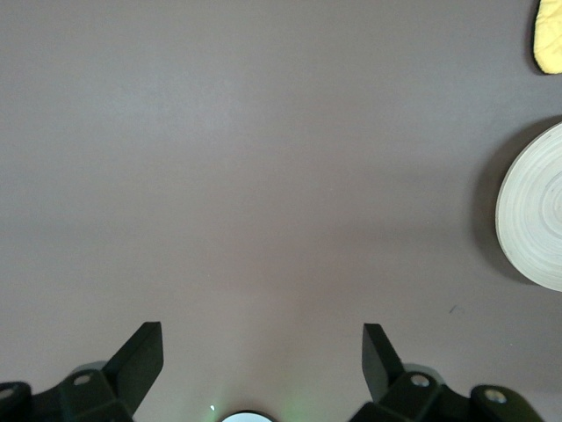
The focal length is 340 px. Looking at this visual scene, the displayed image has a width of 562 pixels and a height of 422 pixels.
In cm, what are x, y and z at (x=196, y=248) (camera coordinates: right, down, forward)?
(-16.0, 6.1, 62.2)

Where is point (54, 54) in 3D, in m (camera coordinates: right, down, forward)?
(-0.376, -0.262, 0.554)

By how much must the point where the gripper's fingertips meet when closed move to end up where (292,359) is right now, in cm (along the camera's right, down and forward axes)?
(2.8, 22.2, 50.4)

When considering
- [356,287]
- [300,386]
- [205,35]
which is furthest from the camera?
[300,386]

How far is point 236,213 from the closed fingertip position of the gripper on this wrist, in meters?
0.449

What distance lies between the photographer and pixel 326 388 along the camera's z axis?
681mm

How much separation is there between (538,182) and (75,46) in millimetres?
791

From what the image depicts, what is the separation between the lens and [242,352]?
66.9 centimetres

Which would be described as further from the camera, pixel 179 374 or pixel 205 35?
pixel 179 374

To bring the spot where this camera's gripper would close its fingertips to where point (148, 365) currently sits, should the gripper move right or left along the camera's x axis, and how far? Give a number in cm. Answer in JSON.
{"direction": "left", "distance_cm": 4.4}

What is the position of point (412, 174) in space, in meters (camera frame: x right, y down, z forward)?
(0.219, -0.069, 0.578)

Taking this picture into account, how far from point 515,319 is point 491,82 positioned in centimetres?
43.2

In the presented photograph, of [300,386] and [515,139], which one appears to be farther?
[300,386]

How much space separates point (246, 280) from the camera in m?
0.633

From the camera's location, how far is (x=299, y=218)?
60.1 centimetres

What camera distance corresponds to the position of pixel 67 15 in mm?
540

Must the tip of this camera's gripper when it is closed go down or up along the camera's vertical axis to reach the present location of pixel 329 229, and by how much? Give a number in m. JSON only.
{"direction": "up", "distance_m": 0.036}

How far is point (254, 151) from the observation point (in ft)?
1.889

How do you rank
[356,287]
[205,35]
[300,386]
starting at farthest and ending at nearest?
1. [300,386]
2. [356,287]
3. [205,35]

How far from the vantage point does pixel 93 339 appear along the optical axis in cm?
67.5

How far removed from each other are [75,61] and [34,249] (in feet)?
1.152

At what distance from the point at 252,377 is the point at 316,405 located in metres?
0.145

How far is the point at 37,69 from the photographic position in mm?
560

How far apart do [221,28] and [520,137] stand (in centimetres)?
51.9

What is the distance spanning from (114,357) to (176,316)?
1.885 feet

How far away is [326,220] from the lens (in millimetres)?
601

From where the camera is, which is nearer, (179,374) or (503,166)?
(503,166)
